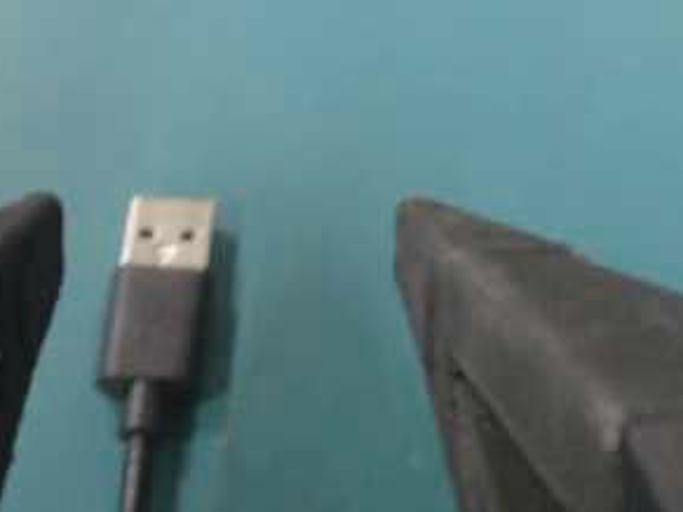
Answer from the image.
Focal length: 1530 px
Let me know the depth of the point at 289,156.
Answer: Around 0.221m
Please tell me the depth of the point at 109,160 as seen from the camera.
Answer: Around 0.219m
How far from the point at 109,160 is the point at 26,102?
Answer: Around 0.017m
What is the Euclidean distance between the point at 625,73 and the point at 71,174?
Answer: Around 0.085m
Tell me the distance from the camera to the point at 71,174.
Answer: Around 0.217m
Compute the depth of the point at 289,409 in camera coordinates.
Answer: Around 0.197m
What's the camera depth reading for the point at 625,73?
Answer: Around 0.233m
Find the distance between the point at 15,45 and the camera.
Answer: Around 0.230m
